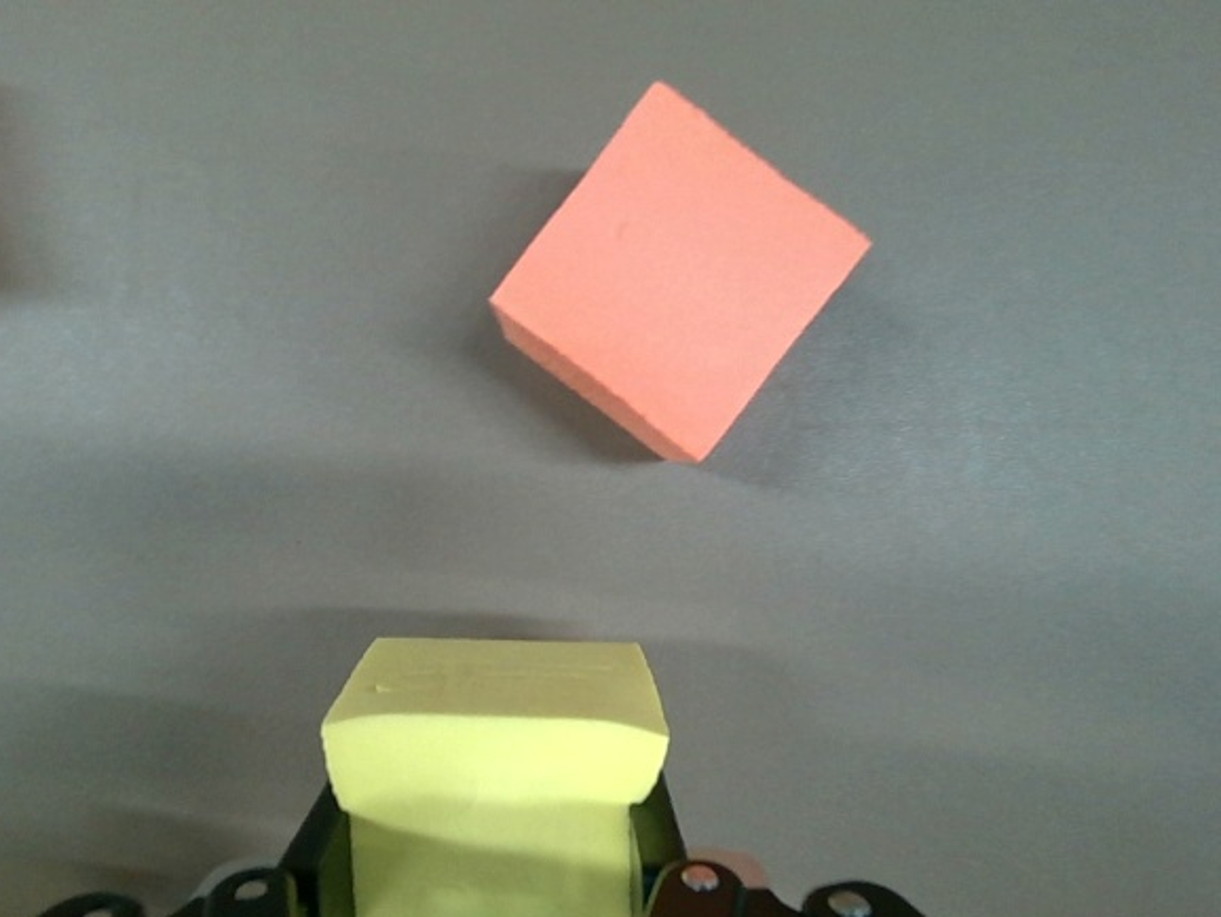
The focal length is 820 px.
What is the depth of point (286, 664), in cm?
24.5
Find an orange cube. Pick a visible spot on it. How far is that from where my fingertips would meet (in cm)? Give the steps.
Where the fingertips would meet: at (496, 808), depth ≈ 16.4 cm
Orange cube: at (679, 273), depth ≈ 17.8 cm
Ahead = object depth - fingertip depth = 17.8 - 16.4 = 1.4 cm
Right of the fingertips ≈ 3.9 cm
Down from the fingertips ≈ -11.1 cm
Total distance = √(ahead² + right² + down²) = √(1.4² + 3.9² + (-11.1)²) = 11.8 cm
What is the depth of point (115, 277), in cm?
24.1
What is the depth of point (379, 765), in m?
0.139
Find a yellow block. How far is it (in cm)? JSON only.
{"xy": [491, 761], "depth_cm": 14.0}
